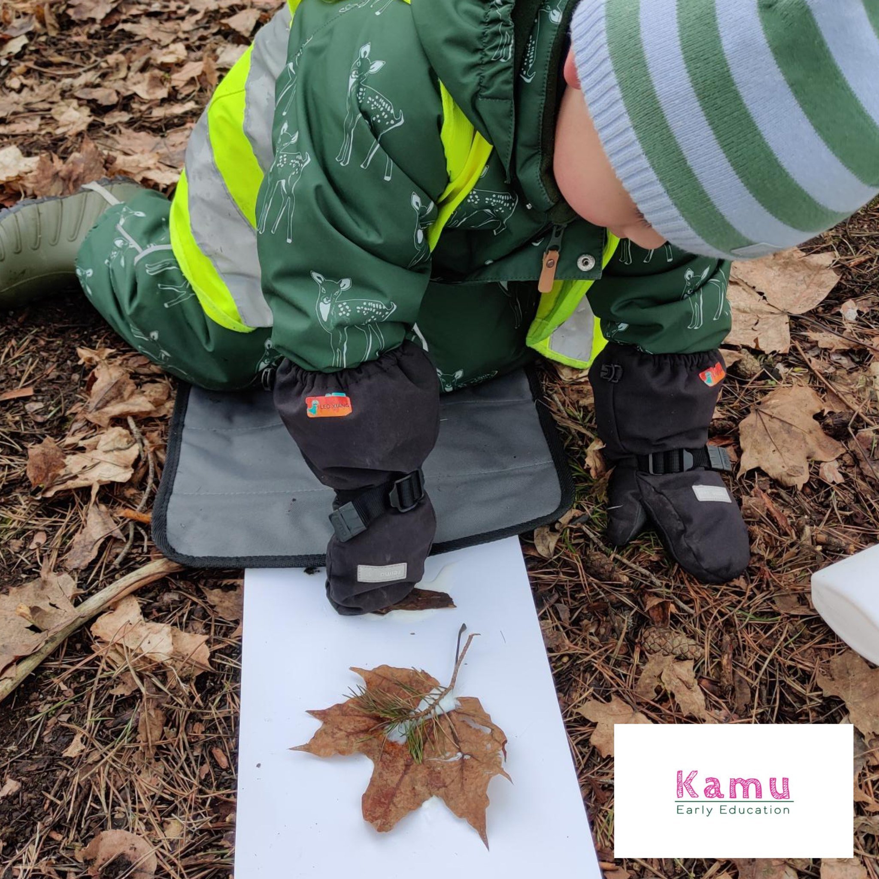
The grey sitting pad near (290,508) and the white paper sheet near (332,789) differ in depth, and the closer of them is the white paper sheet.
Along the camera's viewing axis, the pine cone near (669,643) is 95.9 centimetres out.
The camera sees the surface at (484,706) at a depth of 92.1 centimetres.
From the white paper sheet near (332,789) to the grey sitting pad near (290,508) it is 24.3 centimetres.
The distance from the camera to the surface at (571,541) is 102.3 centimetres.
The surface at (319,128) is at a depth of 83.8 centimetres.
